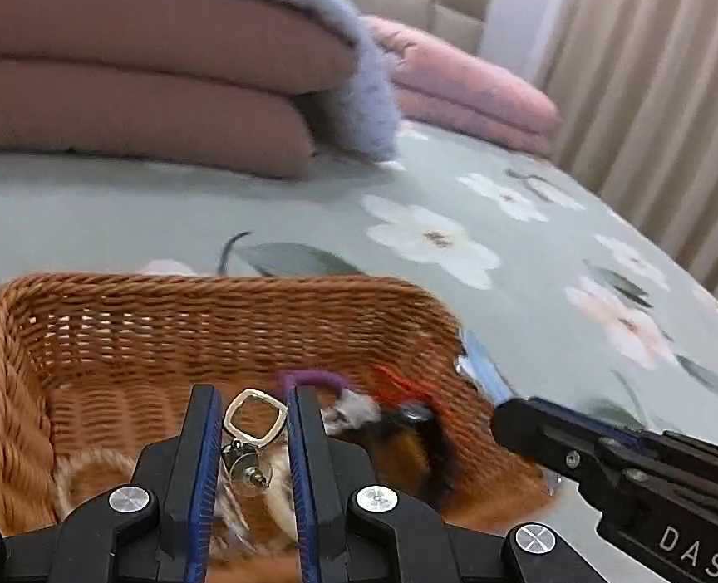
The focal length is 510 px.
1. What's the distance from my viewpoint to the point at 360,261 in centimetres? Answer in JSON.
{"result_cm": 52.4}
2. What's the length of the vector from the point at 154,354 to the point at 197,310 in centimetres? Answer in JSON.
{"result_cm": 3.6}
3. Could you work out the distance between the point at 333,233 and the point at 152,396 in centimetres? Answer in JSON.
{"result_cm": 32.6}
